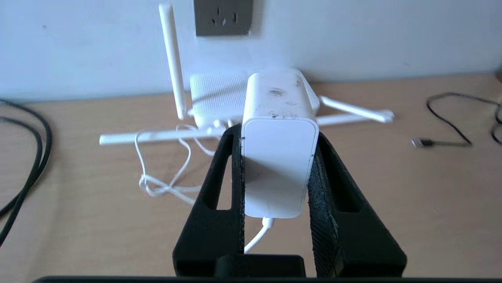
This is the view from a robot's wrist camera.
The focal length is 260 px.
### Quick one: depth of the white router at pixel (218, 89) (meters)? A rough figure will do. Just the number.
0.40

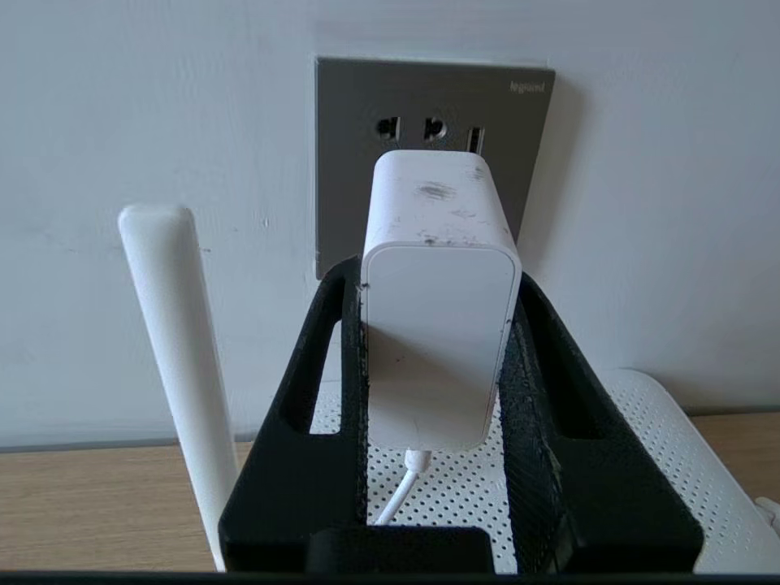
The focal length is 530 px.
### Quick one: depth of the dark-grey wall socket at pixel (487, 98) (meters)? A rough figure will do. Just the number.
0.19

